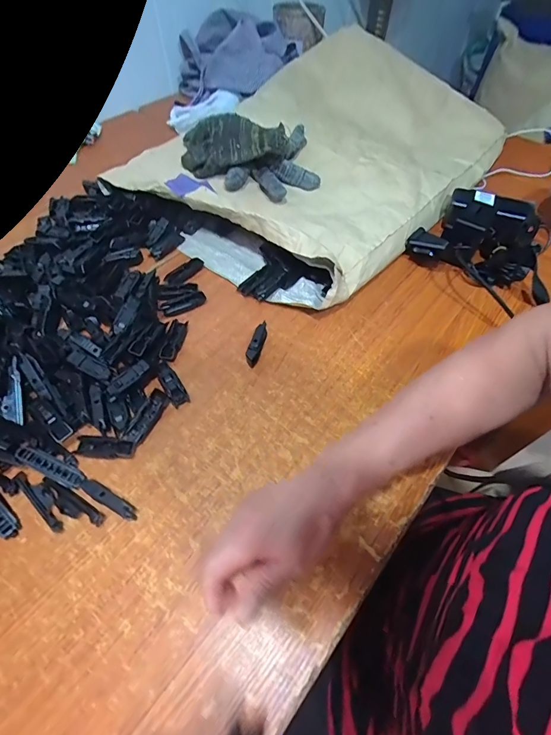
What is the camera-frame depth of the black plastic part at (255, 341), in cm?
49.5
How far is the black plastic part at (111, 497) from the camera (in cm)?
38.1
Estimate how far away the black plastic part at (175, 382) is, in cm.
46.6
